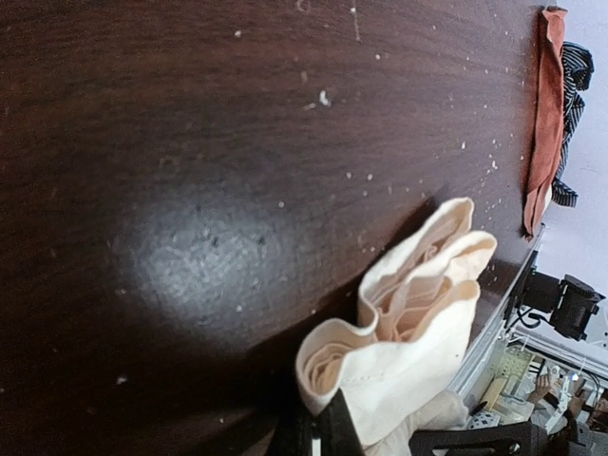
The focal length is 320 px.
depth diff the spot at <498, 402> - the spot at <580, 284> - 25.2 cm
the spot at <445, 198> vs the spot at <231, 337> closest - the spot at <231, 337>
d(the spot at <391, 433>, the spot at <445, 198>) - 11.2 cm
farther from camera (the spot at <103, 396> vs the spot at <391, 433>) - the spot at <391, 433>
range to the spot at <383, 414> - 11.7 cm
